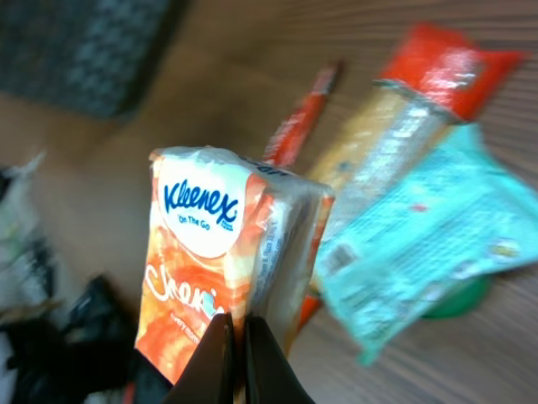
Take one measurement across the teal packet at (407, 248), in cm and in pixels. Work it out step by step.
Actual span ~ 12.4 cm
Edges: (323, 294), (526, 184)
Span in pixels = sqrt((526 - 323)**2 + (294 - 184)**2) = 231 px
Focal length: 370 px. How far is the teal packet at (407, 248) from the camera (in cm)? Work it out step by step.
Depth = focal length * actual span / span in pixels = 370 * 12.4 / 231 = 19.9 cm
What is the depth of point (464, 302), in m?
0.20
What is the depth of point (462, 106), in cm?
27.2
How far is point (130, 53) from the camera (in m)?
0.53
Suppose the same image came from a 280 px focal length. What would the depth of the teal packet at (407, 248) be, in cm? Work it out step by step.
Depth = focal length * actual span / span in pixels = 280 * 12.4 / 231 = 15.0 cm
